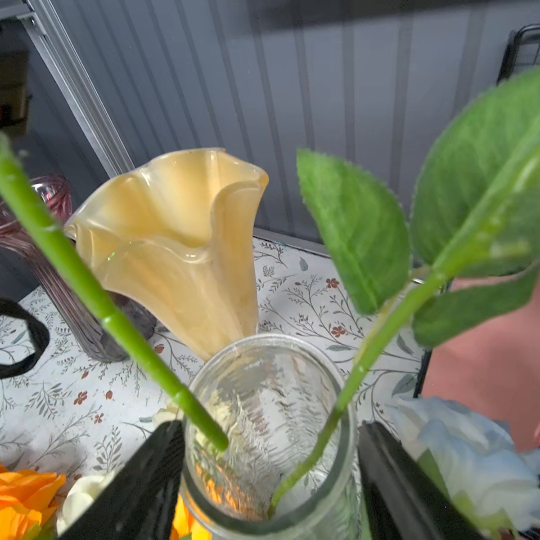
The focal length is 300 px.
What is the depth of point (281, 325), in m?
0.398
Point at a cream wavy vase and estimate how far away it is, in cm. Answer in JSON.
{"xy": [162, 227], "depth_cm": 27.2}
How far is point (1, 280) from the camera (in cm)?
57.9
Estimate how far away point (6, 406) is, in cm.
39.4
